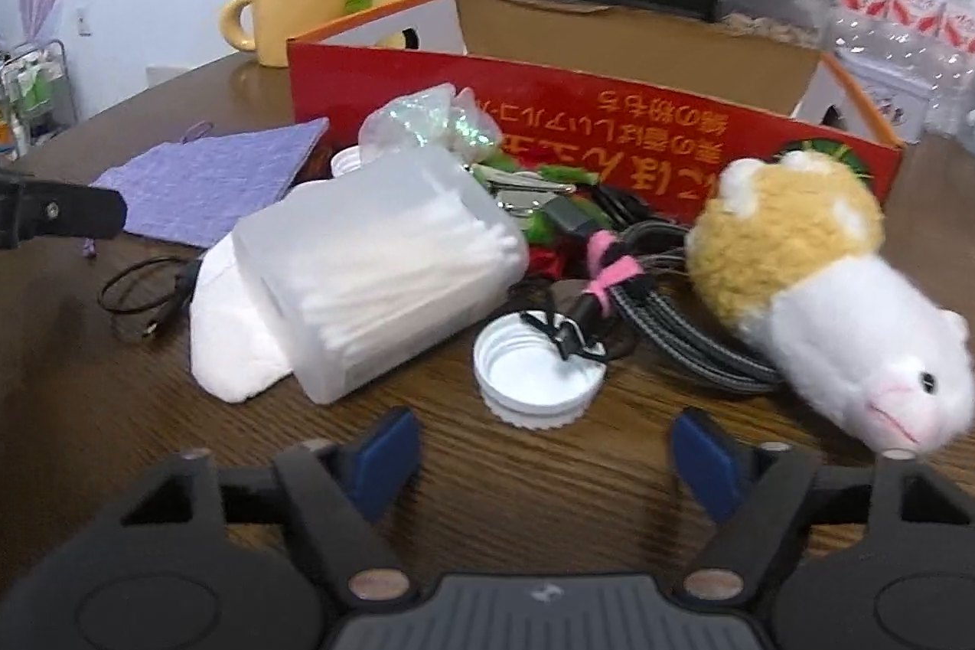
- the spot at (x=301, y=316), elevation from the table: 3.6 cm.
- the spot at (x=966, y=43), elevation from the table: 11.6 cm.
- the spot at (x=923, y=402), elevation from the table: 4.7 cm.
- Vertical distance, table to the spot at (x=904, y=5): 13.0 cm.
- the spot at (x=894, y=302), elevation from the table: 5.7 cm.
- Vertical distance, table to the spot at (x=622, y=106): 6.0 cm.
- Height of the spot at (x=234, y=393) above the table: 0.0 cm.
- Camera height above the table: 14.1 cm.
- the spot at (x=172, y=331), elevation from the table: 0.0 cm.
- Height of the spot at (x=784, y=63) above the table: 5.5 cm.
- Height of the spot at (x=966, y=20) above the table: 14.2 cm.
